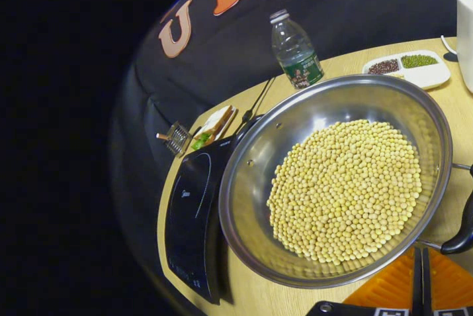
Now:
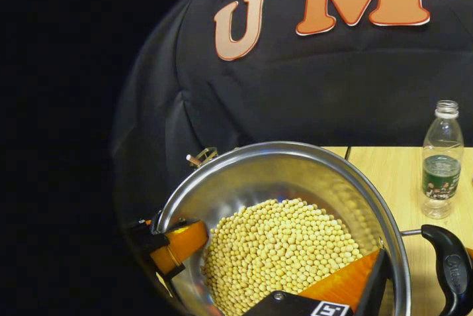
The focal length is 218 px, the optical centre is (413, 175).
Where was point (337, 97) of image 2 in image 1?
[258, 44]
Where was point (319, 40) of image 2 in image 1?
[232, 11]
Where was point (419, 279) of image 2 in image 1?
hidden
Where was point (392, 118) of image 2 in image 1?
hidden
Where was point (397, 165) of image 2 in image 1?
hidden
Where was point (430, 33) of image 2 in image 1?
out of view
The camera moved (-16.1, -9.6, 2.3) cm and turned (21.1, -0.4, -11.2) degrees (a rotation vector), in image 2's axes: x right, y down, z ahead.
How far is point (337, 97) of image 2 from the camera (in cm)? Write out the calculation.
In image 1: (258, 44)
Lens distortion: too large to triangulate
Depth ~ 49.1 cm
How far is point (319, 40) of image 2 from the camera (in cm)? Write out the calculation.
In image 1: (232, 11)
Lens distortion: too large to triangulate
Depth ~ 37.9 cm
